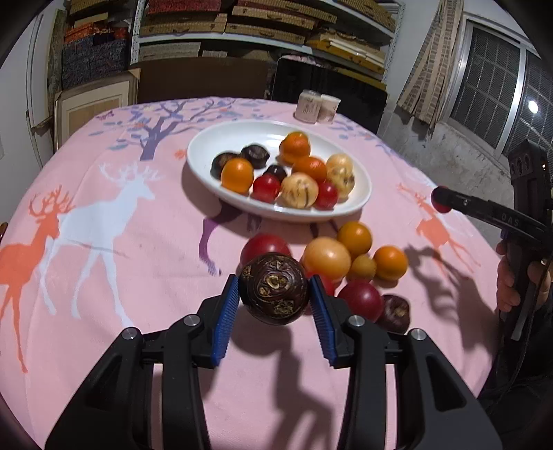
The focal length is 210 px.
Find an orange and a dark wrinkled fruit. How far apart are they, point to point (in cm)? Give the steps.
Orange: at (237, 175), depth ≈ 21.3 cm
Dark wrinkled fruit: at (273, 280), depth ≈ 10.9 cm
Difference in the image plane ≈ 9.0 cm
Depth difference = 21.3 - 10.9 = 10.4 cm
Distance = sqrt(difference in the image plane^2 + depth difference^2) = sqrt(9.0^2 + 10.4^2) = 13.8 cm
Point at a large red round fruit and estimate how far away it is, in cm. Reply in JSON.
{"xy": [362, 296], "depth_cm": 14.2}
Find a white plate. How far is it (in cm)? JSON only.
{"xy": [229, 136], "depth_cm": 32.2}
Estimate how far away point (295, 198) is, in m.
0.218
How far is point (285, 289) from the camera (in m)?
0.107
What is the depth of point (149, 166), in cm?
25.7
